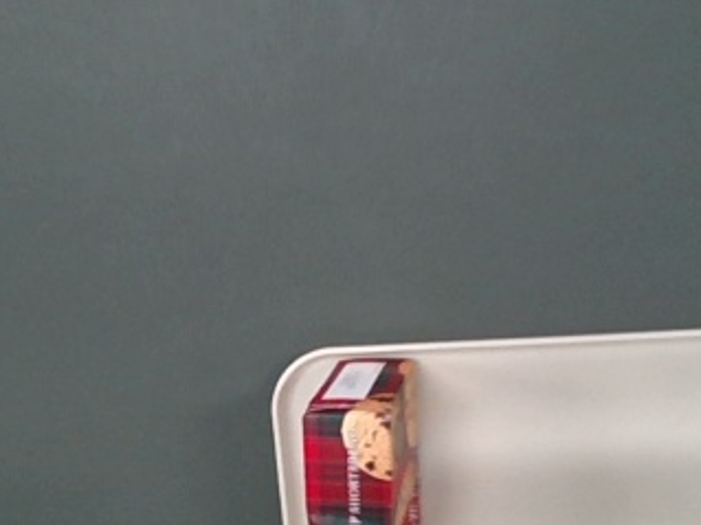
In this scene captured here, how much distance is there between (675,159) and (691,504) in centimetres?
16.1

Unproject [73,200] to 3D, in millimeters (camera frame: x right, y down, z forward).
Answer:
(-130, -29, 402)

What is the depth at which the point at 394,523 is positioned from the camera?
0.358 meters

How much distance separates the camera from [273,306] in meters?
0.397

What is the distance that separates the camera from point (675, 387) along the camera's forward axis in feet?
1.254

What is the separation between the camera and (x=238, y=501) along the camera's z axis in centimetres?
41.4

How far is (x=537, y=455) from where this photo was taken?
1.294 ft

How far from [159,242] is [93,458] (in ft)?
0.377

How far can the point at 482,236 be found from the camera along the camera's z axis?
1.249ft

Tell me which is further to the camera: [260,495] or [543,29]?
[260,495]

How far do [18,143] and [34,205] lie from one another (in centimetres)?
2.9

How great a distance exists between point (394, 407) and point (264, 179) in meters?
0.119

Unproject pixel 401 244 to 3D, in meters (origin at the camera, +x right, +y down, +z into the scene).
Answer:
(0.023, -0.008, 0.385)

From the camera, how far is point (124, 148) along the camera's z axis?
395 millimetres

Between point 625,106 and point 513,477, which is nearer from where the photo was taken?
point 625,106

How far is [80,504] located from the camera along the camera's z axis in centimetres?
42.5

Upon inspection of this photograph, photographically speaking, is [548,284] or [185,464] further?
[185,464]

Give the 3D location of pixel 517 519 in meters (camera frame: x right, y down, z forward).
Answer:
(0.080, 0.123, 0.400)

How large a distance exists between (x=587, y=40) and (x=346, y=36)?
10.3 centimetres

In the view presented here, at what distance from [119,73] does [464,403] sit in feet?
0.714

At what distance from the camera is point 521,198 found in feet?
1.233
